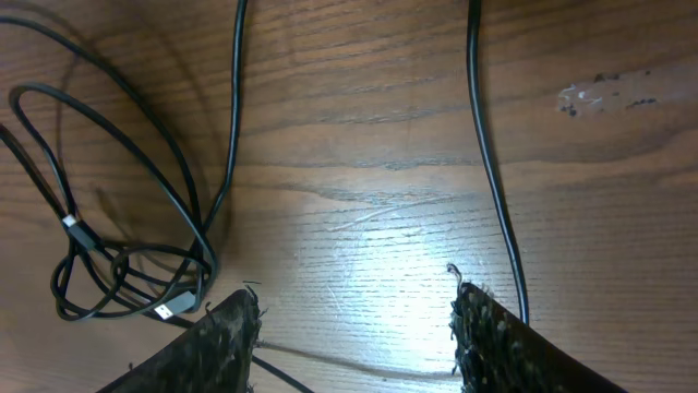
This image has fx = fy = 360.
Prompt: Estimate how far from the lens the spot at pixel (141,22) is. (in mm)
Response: 211 mm

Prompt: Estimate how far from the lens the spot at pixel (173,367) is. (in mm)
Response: 62 mm

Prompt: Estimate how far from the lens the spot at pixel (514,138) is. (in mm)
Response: 174 mm

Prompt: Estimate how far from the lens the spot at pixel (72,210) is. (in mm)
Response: 277 mm

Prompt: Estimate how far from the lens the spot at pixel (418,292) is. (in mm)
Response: 216 mm

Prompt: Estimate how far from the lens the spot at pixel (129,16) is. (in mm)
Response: 212 mm

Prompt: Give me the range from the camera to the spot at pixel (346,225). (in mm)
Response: 216 mm

